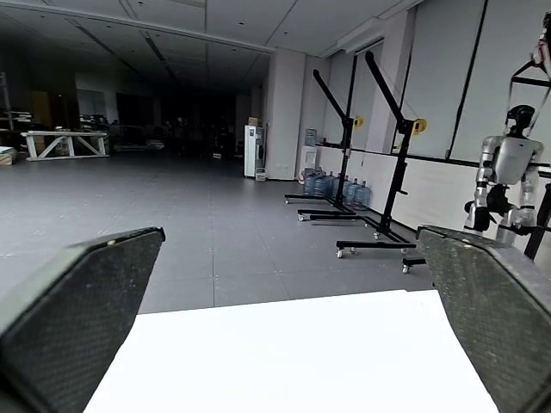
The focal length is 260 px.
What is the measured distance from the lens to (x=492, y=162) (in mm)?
1429

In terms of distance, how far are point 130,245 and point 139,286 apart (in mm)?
14

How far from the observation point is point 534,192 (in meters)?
1.398

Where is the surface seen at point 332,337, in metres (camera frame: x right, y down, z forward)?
(0.079, 0.189, 0.421)

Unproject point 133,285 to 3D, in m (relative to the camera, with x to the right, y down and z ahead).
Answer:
(-0.046, 0.020, 0.079)

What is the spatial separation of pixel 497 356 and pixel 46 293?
100 millimetres

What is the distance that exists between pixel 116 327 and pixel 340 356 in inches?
14.97

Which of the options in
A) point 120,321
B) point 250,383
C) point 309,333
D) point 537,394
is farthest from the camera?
point 309,333

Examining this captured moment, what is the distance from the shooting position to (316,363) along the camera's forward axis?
1.216 feet

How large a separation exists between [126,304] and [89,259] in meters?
0.021

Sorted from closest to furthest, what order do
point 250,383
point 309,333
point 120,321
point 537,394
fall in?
point 537,394 → point 120,321 → point 250,383 → point 309,333

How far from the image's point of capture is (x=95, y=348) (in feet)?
0.211

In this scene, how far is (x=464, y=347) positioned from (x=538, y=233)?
1964 millimetres

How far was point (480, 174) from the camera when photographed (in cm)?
146.9

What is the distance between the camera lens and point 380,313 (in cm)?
48.9

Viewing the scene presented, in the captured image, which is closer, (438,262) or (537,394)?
(537,394)

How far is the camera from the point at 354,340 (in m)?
0.419

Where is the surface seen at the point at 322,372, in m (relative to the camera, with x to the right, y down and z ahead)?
(0.053, 0.209, 0.359)

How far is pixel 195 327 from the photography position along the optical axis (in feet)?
1.364

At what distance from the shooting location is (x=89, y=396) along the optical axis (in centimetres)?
6.3

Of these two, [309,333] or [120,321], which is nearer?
[120,321]

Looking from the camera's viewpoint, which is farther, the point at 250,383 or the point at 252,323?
the point at 252,323
